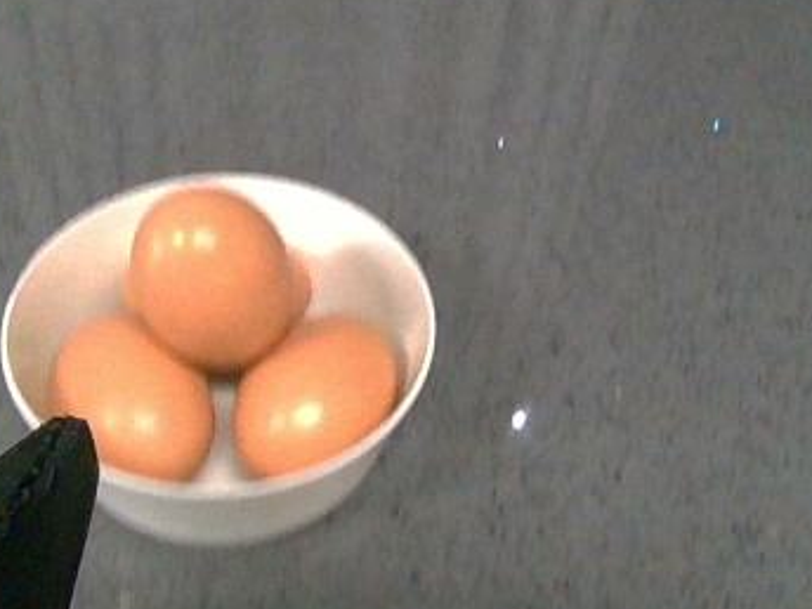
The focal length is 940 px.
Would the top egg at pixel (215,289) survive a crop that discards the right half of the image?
Yes.
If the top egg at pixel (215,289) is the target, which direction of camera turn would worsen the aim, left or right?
Right.
